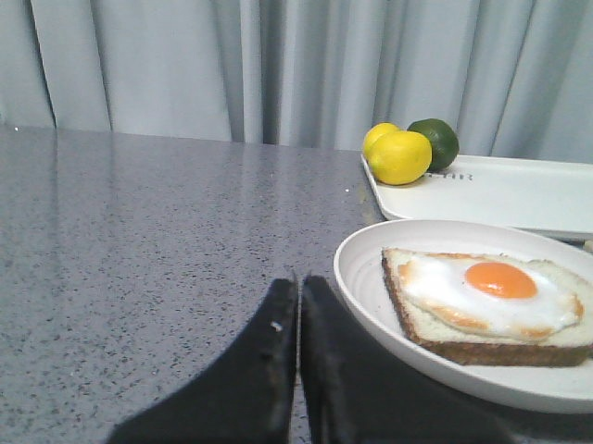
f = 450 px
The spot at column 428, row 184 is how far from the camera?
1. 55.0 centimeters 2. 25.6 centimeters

1

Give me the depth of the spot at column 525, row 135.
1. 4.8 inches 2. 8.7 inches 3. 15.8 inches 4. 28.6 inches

4

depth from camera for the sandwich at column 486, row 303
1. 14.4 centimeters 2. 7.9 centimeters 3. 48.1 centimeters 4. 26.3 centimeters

4

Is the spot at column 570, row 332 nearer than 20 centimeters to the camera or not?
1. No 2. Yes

1

